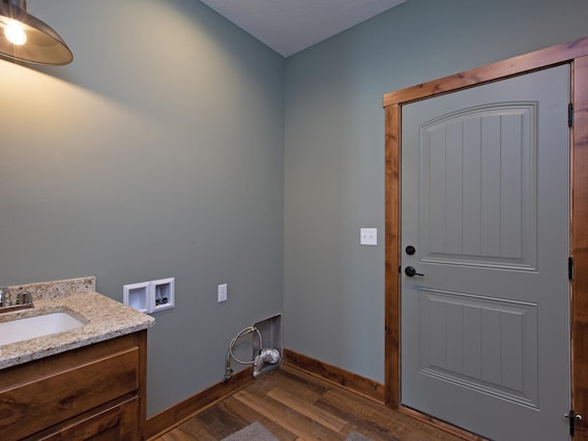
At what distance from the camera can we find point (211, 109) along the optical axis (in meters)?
2.05

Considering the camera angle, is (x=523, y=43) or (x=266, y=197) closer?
(x=523, y=43)

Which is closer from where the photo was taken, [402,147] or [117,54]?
[117,54]

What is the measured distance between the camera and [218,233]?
2.10 m

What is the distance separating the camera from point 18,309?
113cm

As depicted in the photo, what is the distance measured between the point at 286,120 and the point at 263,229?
1001 millimetres

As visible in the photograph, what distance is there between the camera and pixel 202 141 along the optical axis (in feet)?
6.53

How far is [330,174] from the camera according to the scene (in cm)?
239

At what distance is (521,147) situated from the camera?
166 cm

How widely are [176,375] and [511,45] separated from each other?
8.97 ft

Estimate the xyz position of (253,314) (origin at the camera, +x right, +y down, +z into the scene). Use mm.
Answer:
(-333, 754, 2384)

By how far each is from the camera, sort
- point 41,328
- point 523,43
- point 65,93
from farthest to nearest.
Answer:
point 523,43
point 65,93
point 41,328

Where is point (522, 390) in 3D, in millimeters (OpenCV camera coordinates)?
(1228, 919, 1662)

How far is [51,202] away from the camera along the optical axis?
4.41 feet

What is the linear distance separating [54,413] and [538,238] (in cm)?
218

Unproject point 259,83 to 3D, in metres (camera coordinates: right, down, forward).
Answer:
(-0.29, -1.12, 2.42)

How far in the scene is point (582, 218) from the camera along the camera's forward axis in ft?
4.95

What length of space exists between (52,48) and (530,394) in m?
2.85

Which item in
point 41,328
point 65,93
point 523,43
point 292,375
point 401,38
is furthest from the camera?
point 292,375

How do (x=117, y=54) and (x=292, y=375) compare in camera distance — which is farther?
(x=292, y=375)

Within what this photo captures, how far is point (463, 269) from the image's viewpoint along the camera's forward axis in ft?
6.01

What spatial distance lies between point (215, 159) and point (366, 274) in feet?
4.49

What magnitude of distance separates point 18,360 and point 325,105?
91.3 inches
